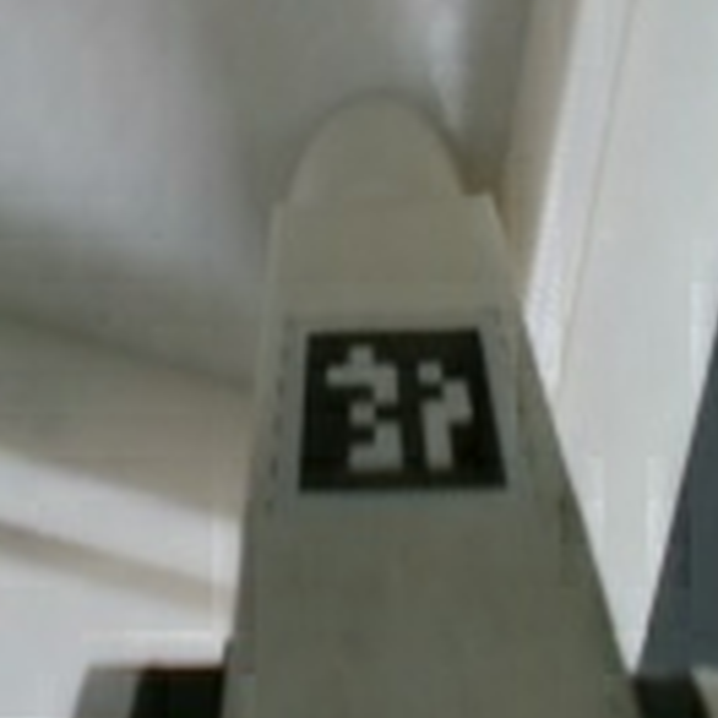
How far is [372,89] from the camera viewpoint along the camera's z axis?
145 mm

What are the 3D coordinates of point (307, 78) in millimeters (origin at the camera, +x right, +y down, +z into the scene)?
(-9, -27, 144)

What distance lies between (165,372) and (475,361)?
0.080 m

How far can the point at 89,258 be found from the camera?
0.497ft

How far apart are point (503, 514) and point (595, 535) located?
0.210 feet

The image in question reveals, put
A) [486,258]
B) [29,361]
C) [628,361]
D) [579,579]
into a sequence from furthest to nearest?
[29,361] > [628,361] > [486,258] > [579,579]

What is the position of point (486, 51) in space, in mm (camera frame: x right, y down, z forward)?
(22, -29, 144)

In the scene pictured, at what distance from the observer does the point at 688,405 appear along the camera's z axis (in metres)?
0.130

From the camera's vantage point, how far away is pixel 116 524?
0.456 feet

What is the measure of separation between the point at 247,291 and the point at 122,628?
3.9 centimetres

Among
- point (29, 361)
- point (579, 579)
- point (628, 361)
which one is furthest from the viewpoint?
point (29, 361)

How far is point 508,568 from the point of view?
0.073 m

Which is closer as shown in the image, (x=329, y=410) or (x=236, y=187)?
(x=329, y=410)

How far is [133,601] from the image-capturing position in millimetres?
140

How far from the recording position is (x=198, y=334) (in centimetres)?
15.5

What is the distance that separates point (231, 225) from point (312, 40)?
2.4cm

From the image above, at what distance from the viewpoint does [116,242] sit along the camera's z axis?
15.1 cm

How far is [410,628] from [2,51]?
0.346 feet

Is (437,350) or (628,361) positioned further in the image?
(628,361)

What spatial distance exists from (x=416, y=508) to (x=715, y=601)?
0.391 feet

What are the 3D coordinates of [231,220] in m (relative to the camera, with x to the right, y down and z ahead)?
(-0.023, -0.014, 0.150)

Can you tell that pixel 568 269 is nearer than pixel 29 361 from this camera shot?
Yes

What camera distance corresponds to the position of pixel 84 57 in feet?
0.469
